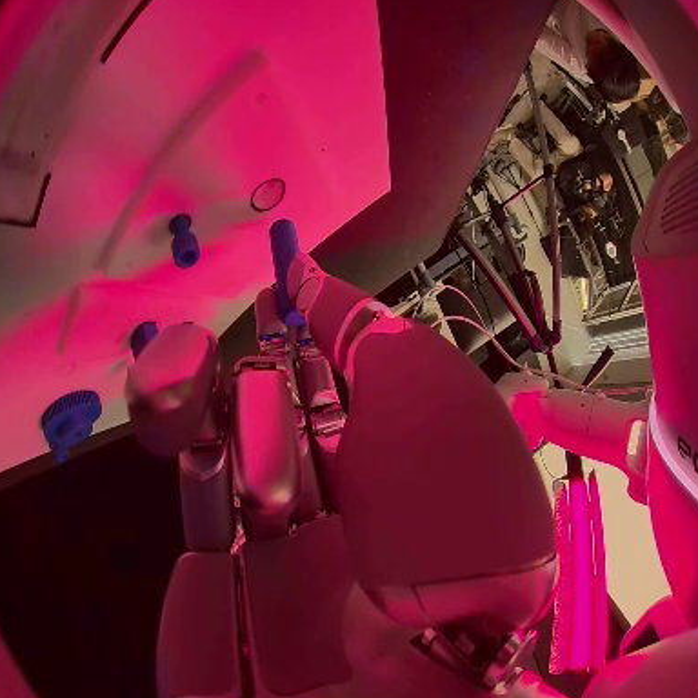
How far is pixel (x=344, y=142) from me, looking through this camera?
136 mm

What's the spatial distance between pixel (x=344, y=142) and pixel (x=386, y=162)?
59 mm

What's the z-distance of pixel (x=206, y=188) from the camera?
99 mm

How far back from the lens is pixel (x=295, y=175)?
135 mm

how far away is pixel (x=340, y=166) from the camera in this shot
154 mm

Where along the depth axis is pixel (x=237, y=259), counting from the camera?
167 mm

Guess how far pixel (x=202, y=217) is from the lens.
112 mm

